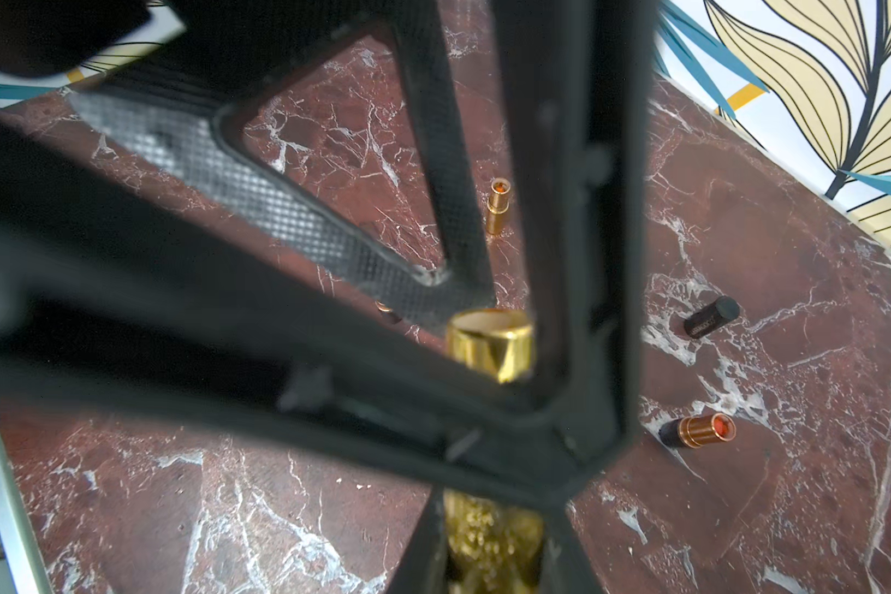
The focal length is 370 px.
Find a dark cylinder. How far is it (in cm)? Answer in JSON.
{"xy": [719, 314], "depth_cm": 29.9}
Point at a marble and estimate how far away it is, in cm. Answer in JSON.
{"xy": [857, 503], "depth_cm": 29.0}
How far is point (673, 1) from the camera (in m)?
0.462
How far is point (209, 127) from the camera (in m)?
0.066
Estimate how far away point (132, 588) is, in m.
0.231
